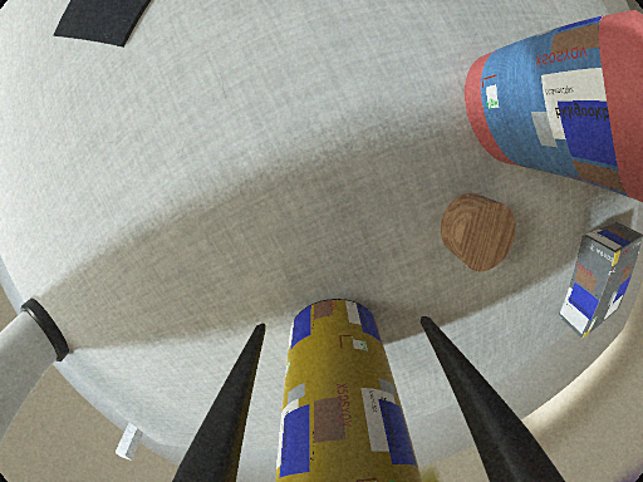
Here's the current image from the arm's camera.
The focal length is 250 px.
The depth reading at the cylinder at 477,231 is 10.1cm.
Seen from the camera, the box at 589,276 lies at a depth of 12.1cm.
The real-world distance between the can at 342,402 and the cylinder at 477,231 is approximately 9.5cm.
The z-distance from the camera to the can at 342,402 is 7.3cm.
